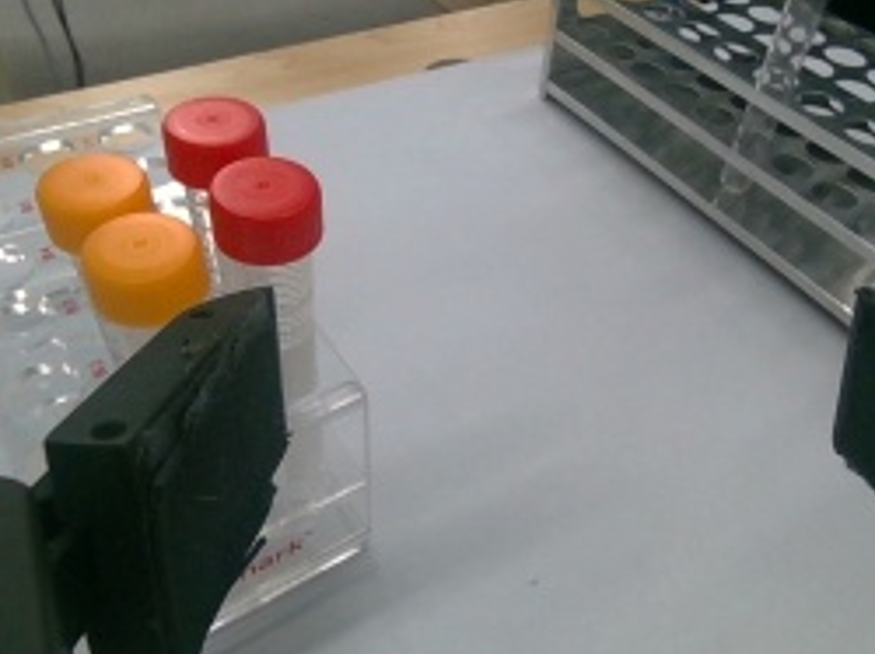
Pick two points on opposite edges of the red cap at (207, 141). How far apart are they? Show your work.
Actual size ≈ 2.0 cm
Edge pixels: (165, 149), (265, 132)
Size in pixels = √((265 - 165)² + (149 - 132)²) = 101 px
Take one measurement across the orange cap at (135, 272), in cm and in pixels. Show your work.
Actual size ≈ 2.0 cm
Edge pixels: (88, 288), (201, 251)
Size in pixels = √((201 - 88)² + (288 - 251)²) = 119 px
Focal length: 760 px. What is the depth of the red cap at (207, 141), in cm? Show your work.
Depth = focal length · actual size / size in pixels = 760 · 2.0 / 101 = 15.0 cm
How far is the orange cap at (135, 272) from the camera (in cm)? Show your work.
Depth = focal length · actual size / size in pixels = 760 · 2.0 / 119 = 12.8 cm
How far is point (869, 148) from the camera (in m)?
0.283
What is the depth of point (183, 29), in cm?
191.5
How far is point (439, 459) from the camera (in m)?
0.254
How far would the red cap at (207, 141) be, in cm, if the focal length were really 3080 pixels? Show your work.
Depth = focal length · actual size / size in pixels = 3080 · 2.0 / 101 = 61.0 cm
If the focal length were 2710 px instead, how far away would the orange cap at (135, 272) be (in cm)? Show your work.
Depth = focal length · actual size / size in pixels = 2710 · 2.0 / 119 = 45.5 cm
